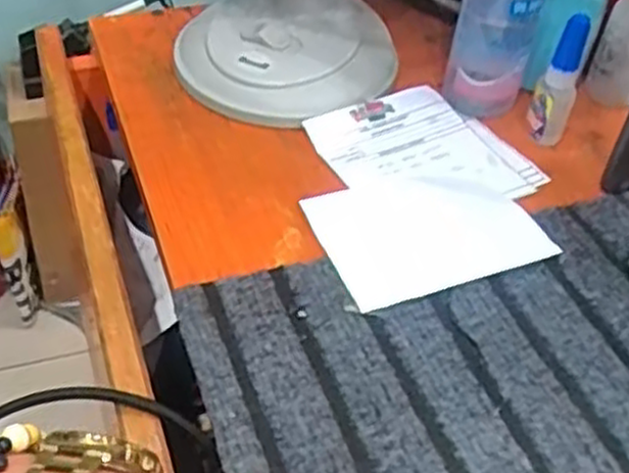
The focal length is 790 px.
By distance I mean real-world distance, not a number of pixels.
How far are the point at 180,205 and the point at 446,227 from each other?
151mm

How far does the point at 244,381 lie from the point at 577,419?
14.9 centimetres

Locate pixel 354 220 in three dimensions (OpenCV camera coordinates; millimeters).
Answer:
(22, -9, 442)

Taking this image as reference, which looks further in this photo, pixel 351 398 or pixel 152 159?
pixel 152 159

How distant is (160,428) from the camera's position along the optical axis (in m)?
0.346

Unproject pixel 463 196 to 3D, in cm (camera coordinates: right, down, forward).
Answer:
(8.6, -2.3, 46.9)

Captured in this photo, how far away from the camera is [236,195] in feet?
1.506

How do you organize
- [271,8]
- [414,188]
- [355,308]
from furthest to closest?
1. [271,8]
2. [414,188]
3. [355,308]

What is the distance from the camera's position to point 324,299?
15.85 inches

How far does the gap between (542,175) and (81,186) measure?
0.915ft

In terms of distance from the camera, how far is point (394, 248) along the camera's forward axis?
42.8 cm

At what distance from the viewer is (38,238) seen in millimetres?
1274

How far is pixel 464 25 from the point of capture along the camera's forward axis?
19.77 inches

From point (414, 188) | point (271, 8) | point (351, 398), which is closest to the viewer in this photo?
point (351, 398)

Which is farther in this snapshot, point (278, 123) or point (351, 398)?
point (278, 123)

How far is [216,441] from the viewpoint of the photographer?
0.340 m

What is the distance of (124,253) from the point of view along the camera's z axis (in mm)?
533

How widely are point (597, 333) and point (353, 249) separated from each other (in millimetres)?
126

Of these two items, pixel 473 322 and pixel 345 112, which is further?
pixel 345 112

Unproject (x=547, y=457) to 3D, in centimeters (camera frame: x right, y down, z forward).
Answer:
(9.9, 9.4, 35.1)

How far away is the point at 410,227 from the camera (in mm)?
443

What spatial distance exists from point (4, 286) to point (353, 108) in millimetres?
986

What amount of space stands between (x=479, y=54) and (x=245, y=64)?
150mm
